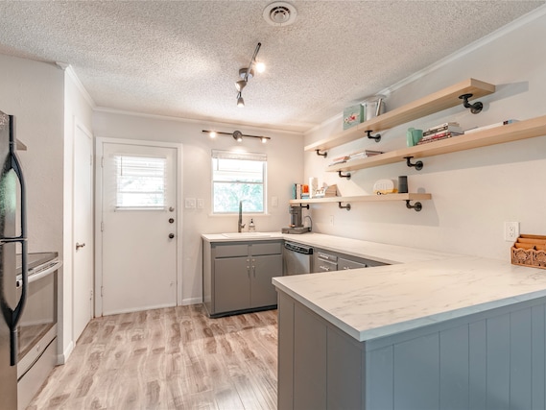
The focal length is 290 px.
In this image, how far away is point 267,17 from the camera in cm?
170

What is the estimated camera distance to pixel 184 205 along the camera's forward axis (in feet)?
12.1

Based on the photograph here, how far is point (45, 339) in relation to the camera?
2.07m

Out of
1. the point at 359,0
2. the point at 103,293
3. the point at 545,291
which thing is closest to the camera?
the point at 545,291

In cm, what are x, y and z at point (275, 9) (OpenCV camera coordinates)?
(2, -108, 162)

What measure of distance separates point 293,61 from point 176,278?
280 cm

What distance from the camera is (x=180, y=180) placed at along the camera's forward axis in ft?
12.0

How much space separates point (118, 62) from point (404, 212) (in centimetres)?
264

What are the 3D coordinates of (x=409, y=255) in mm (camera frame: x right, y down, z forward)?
(991, 369, 2095)

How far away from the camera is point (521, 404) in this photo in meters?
1.13

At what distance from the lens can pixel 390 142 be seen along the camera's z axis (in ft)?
8.93

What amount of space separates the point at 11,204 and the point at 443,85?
106 inches

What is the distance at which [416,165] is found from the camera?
2396 millimetres

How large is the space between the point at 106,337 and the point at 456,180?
3291 mm

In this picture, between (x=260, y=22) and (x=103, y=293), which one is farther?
(x=103, y=293)

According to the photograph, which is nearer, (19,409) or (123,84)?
(19,409)

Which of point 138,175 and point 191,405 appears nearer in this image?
point 191,405

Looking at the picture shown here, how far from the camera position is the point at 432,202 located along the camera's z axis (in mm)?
2290

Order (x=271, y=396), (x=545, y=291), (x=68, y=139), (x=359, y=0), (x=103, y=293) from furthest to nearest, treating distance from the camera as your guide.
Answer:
(x=103, y=293) > (x=68, y=139) > (x=271, y=396) > (x=359, y=0) > (x=545, y=291)

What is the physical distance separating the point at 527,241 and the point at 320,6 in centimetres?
177

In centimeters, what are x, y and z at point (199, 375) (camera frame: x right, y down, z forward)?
(-53, 124, 214)

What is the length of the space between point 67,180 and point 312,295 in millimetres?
2296

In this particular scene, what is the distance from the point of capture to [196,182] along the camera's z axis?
3.76 meters
